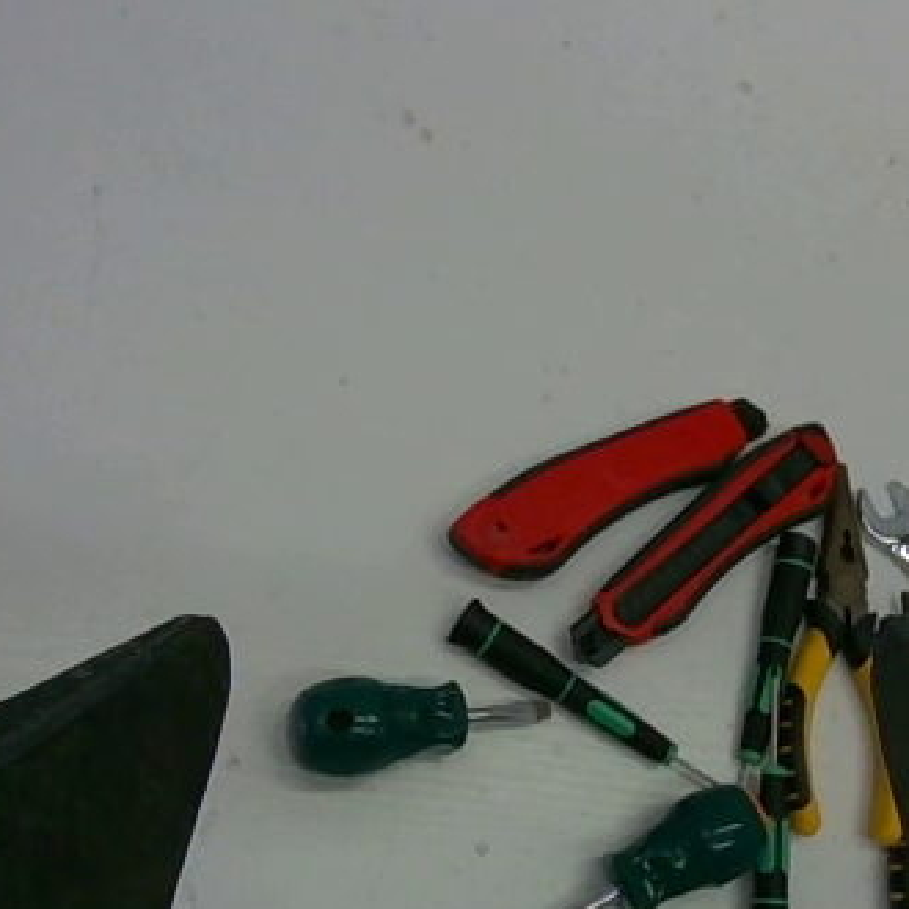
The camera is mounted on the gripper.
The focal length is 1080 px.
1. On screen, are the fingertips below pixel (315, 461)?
Yes.
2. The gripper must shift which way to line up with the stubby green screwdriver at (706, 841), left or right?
That's right.
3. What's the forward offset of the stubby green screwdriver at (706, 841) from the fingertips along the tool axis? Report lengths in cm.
7.0 cm or so.
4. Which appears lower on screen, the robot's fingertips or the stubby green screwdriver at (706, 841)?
The stubby green screwdriver at (706, 841) is lower in the picture.
